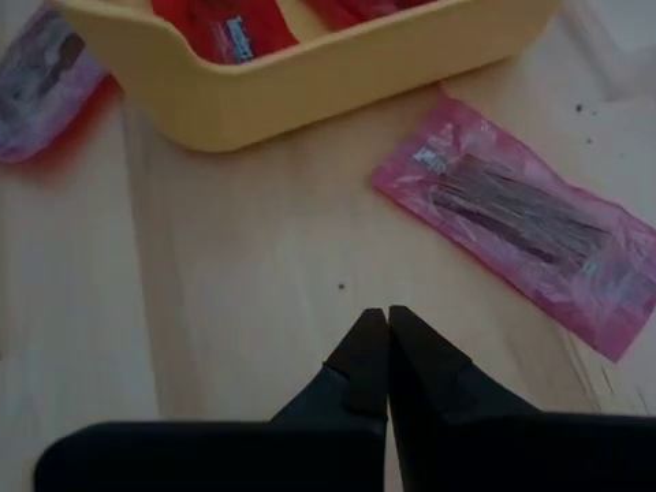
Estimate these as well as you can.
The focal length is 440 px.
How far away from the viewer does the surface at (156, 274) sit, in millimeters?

The camera is 162 mm from the surface at (156, 274).

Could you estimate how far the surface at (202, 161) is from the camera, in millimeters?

I'd estimate 181 mm.

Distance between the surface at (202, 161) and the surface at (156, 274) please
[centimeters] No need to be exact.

About 5 cm.

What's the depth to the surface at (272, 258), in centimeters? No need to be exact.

Depth: 16 cm.

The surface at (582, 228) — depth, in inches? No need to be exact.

About 7 in.

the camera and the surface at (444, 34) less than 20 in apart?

Yep

